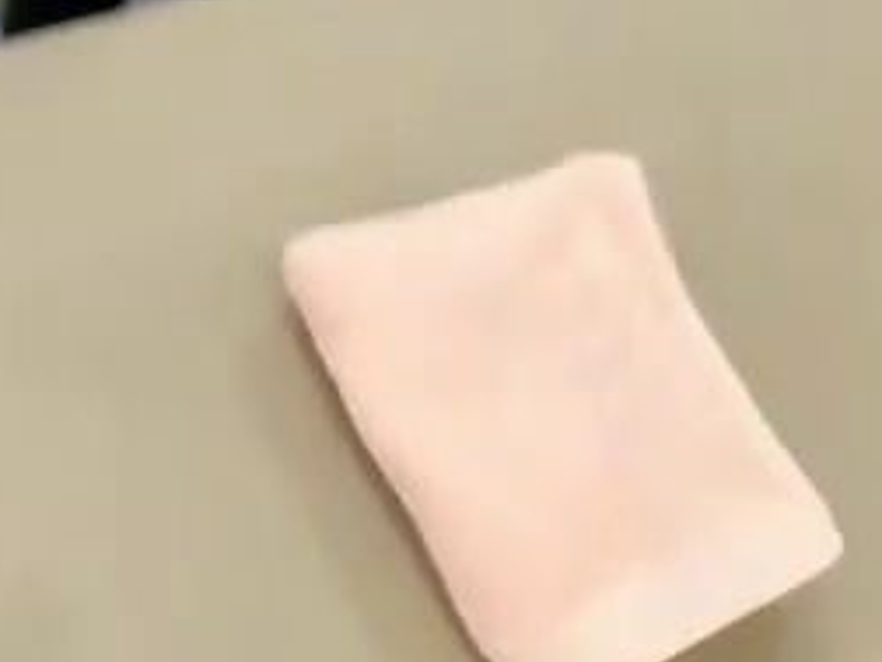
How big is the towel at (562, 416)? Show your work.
Real span ≈ 24.2 cm
Edge pixels: (442, 200), (690, 647)
Span in the image = √((690 - 442)² + (647 - 200)²) = 511 px
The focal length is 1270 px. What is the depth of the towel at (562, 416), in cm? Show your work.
Distance from the camera = focal length × real span / span in the image = 1270 × 24.2 / 511 = 60.1 cm
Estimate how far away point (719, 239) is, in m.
0.74
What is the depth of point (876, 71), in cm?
88.1
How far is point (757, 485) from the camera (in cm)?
60.3
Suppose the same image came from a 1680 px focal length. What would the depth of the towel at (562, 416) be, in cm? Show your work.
Distance from the camera = focal length × real span / span in the image = 1680 × 24.2 / 511 = 79.6 cm
